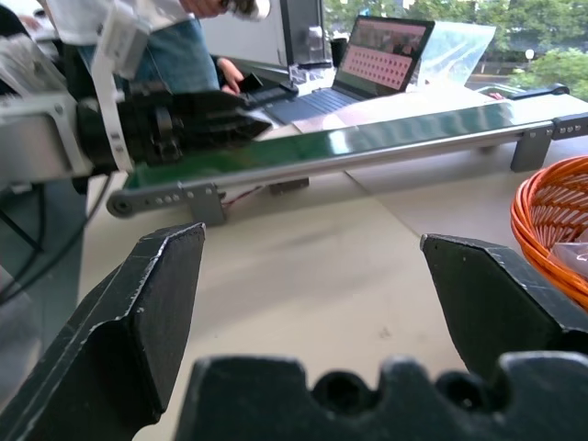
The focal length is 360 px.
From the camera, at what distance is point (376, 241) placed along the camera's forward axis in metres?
0.406

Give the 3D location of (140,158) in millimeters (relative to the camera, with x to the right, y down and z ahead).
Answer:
(-140, -59, 336)

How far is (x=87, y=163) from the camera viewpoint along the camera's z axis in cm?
30.7

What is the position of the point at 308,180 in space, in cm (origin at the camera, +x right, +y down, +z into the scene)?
(2.5, -5.7, 50.8)

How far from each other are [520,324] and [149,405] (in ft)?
0.227

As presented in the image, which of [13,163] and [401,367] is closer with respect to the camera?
[401,367]

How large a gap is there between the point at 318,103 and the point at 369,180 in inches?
20.13

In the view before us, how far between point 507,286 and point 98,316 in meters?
0.072

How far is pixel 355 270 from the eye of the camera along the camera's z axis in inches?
14.68

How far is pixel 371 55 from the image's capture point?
0.913m

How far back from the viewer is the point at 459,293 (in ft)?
0.279

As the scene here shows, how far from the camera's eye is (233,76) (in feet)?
3.746

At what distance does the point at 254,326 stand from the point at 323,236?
14.4cm

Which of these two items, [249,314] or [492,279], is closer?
[492,279]

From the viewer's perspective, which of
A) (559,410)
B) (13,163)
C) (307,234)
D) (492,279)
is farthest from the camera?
(307,234)

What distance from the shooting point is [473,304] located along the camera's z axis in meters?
0.079

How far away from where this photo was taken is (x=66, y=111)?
10.61 inches

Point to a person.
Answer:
[175, 45]
